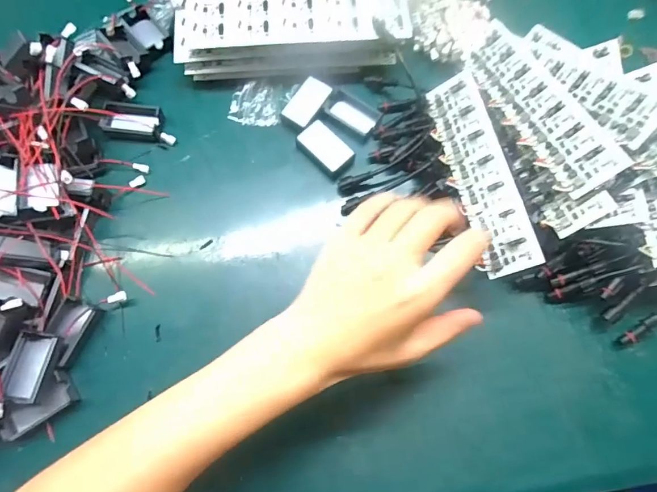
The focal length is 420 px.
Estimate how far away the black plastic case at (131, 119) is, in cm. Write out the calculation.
Edge pixels: (98, 122), (163, 129)
Actual size ≈ 6.2 cm
Size in pixels = sqrt((163 - 98)^2 + (129 - 122)^2) = 65 px
Distance from the camera = focal length * actual size / size in pixels = 420 * 6.2 / 65 = 40.1 cm
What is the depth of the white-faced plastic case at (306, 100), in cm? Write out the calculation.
Edge pixels: (321, 81), (289, 126)
Actual size ≈ 5.4 cm
Size in pixels = sqrt((321 - 289)^2 + (126 - 81)^2) = 55 px
Distance from the camera = focal length * actual size / size in pixels = 420 * 5.4 / 55 = 41.2 cm
